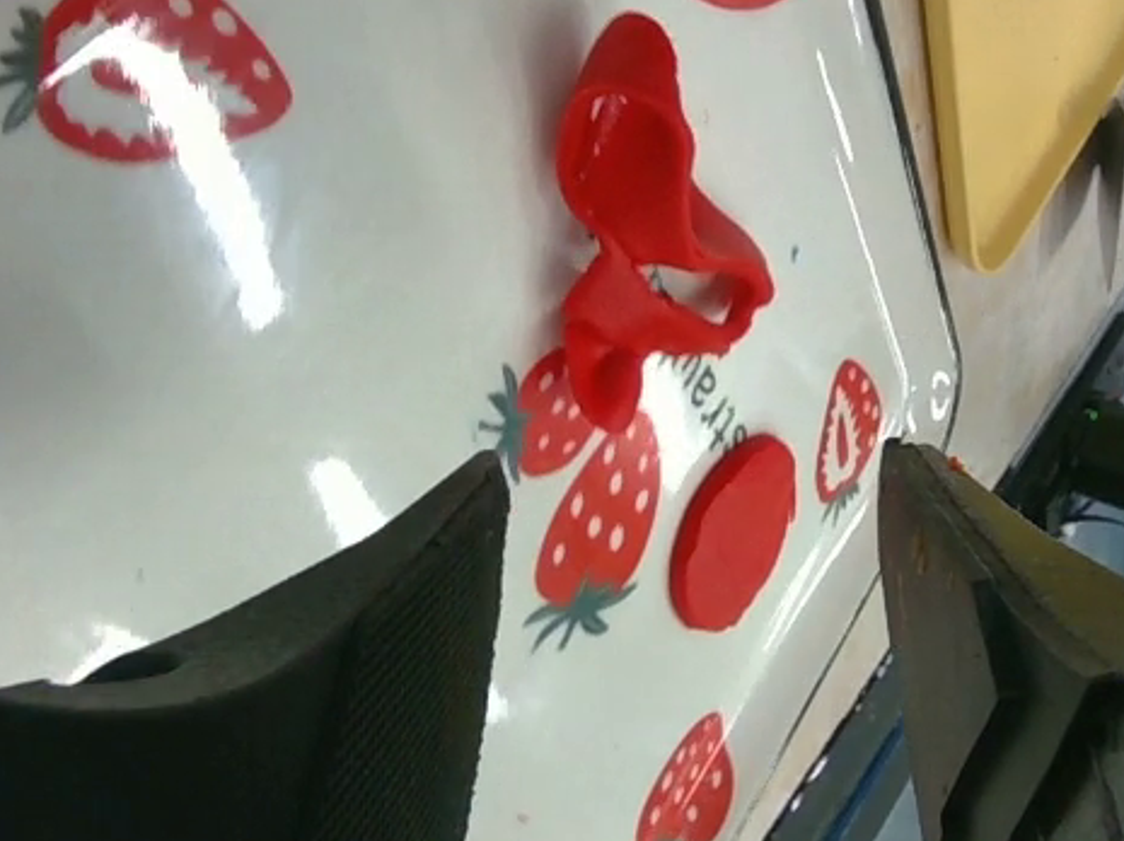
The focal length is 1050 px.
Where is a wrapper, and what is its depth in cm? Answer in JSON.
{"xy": [731, 530], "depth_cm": 32.3}
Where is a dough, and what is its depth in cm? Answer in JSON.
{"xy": [646, 228], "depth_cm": 22.2}
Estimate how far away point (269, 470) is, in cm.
18.6
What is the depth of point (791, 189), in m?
0.304
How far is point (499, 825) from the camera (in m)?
0.275
